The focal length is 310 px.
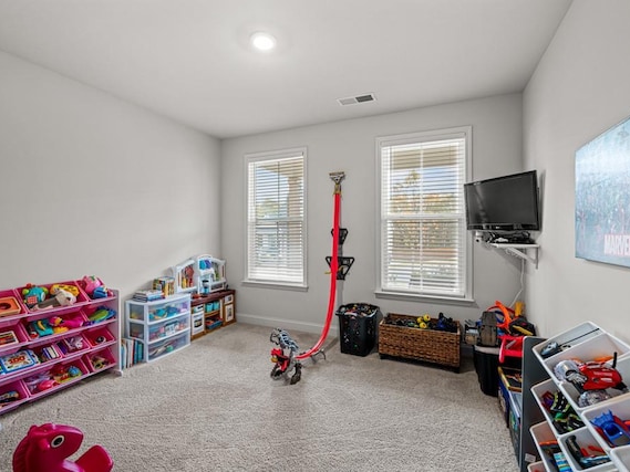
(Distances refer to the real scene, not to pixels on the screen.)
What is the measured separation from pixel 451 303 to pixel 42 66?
4358 mm

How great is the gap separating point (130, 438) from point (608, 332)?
2705mm

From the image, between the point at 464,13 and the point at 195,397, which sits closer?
the point at 464,13

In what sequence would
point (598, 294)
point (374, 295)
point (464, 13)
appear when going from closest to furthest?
point (598, 294) → point (464, 13) → point (374, 295)

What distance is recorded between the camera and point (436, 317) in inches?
133

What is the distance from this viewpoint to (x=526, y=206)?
239 cm

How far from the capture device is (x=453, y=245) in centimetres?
334

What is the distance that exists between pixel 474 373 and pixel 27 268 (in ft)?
13.0

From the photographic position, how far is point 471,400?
2.41 metres

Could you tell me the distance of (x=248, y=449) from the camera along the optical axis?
1.90 metres

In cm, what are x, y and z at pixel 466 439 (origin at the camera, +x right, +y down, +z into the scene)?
(96, 129, 197)

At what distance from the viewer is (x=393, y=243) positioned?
3620mm

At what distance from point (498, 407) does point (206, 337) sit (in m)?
3.14

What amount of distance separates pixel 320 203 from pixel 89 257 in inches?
98.6

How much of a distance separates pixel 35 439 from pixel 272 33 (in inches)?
99.7

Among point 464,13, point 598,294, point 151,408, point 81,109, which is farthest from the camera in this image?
point 81,109

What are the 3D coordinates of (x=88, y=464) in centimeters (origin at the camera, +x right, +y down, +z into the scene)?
(-101, 102, 140)

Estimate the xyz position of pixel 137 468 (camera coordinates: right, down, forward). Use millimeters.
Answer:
(-984, 1293, 1746)

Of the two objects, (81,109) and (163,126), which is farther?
(163,126)

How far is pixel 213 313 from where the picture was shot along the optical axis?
4134 mm

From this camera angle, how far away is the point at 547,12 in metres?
1.93

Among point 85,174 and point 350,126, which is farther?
point 350,126

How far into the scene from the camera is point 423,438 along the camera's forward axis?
199cm
